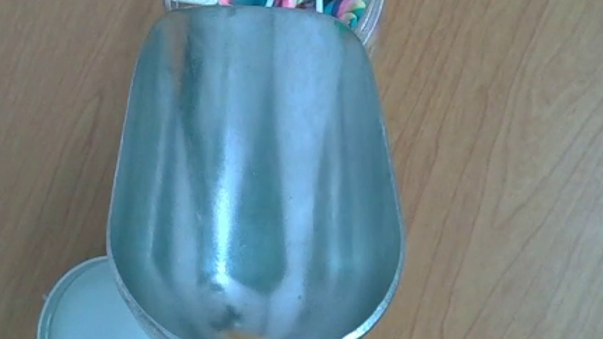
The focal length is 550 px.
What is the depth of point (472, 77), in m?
0.24
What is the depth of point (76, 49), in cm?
28.2
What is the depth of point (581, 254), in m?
0.23
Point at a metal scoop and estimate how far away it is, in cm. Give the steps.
Position in the image: (256, 237)
Opposite edges: (118, 278), (398, 278)
Apparent size = 398 − 118 = 280 px
Real size ≈ 5.5 cm
Distance from the camera = focal length × real size ÷ apparent size = 550 × 5.5 ÷ 280 = 10.8 cm
